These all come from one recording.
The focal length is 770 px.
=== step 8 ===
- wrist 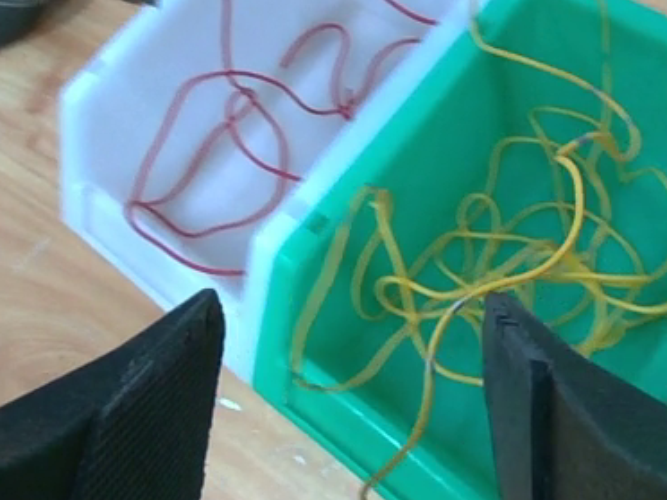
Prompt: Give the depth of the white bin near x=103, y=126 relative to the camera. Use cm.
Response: about 31.3 cm

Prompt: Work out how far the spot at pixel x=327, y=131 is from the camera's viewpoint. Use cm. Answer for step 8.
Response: about 35.3 cm

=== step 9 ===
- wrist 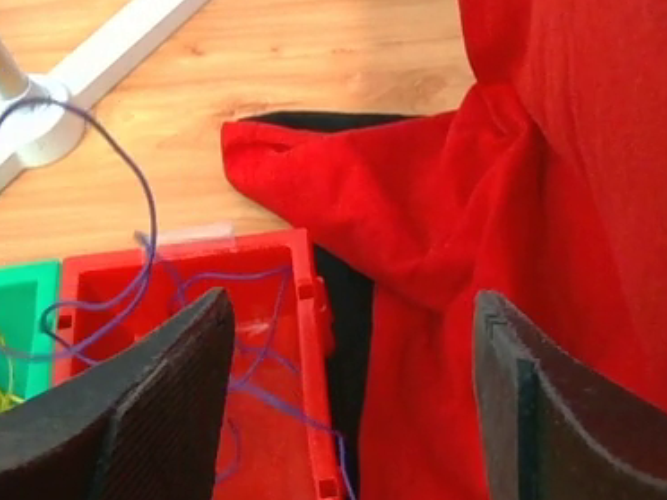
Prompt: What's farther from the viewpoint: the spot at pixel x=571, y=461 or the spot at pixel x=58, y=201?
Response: the spot at pixel x=58, y=201

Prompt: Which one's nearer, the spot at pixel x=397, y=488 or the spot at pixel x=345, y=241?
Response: the spot at pixel x=397, y=488

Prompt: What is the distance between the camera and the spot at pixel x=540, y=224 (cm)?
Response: about 39.0 cm

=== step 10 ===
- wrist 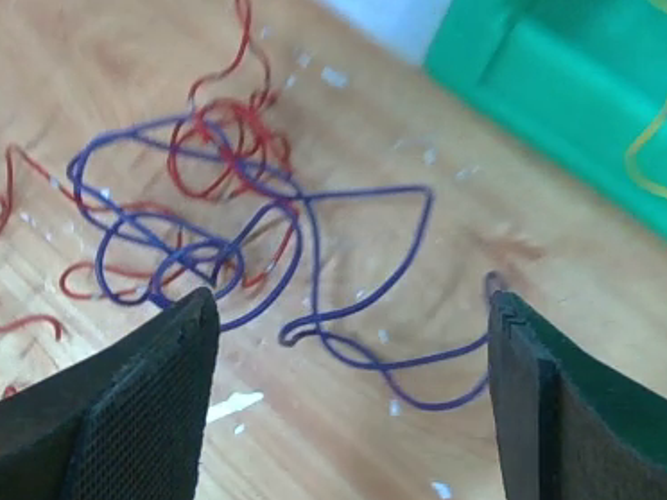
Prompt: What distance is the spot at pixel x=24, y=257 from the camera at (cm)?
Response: about 24.3 cm

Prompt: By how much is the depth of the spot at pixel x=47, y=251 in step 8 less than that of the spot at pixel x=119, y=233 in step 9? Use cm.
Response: 10.0 cm

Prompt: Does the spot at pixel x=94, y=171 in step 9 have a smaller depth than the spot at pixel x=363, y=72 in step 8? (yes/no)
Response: no

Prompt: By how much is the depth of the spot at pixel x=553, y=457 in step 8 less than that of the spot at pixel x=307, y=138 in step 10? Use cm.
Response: 14.5 cm

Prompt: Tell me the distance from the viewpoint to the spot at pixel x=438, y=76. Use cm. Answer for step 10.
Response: about 19.9 cm

